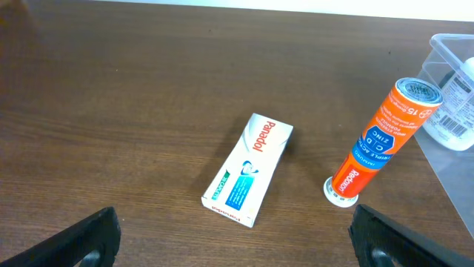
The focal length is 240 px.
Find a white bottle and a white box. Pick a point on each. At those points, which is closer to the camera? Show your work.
White bottle: at (448, 125), depth ≈ 25.8 cm
White box: at (232, 196), depth ≈ 21.4 cm
Compare the depths: 21.4 < 25.8
Closer: white box
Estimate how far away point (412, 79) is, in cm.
15.6
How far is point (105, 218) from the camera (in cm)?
8.6
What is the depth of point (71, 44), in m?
0.432
